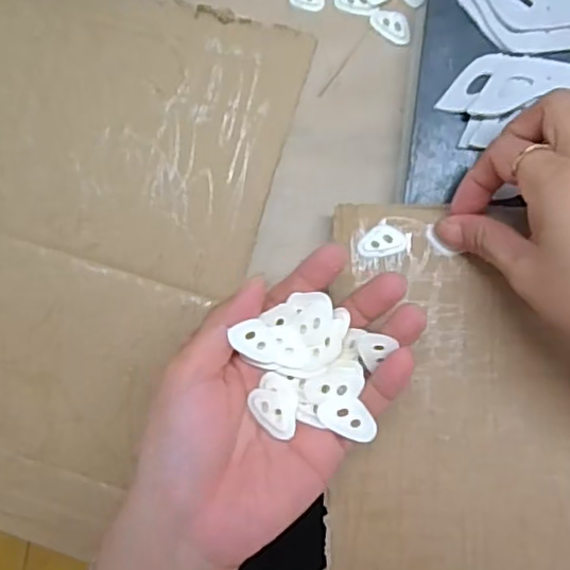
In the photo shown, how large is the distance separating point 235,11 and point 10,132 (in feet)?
0.51

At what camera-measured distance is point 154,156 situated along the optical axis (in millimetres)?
369

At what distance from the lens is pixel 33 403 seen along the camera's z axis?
364 millimetres

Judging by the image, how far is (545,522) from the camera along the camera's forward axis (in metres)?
0.34

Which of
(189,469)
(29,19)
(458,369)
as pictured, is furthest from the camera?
(29,19)

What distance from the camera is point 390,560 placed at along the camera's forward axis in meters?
0.34

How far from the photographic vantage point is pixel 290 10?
1.223 feet

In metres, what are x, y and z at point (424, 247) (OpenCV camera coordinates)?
(0.073, -0.020, 0.344)

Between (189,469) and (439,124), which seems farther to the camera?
(439,124)

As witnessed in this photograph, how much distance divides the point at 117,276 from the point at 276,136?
0.407 ft

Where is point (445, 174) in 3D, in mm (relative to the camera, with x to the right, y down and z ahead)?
(85, -59, 347)

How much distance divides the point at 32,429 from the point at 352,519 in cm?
18.5

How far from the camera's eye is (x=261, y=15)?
14.61 inches

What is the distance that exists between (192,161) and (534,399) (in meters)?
0.22

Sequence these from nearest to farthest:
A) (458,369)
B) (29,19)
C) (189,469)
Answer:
1. (189,469)
2. (458,369)
3. (29,19)

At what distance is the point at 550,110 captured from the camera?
29.9cm

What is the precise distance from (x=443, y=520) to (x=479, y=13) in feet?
0.87

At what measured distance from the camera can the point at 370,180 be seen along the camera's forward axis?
37.0 centimetres

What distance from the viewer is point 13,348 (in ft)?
1.20

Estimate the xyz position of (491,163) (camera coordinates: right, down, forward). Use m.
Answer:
(0.096, -0.057, 0.307)

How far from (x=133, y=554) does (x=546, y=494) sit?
20.6 centimetres

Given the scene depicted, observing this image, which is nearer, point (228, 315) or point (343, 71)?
point (228, 315)
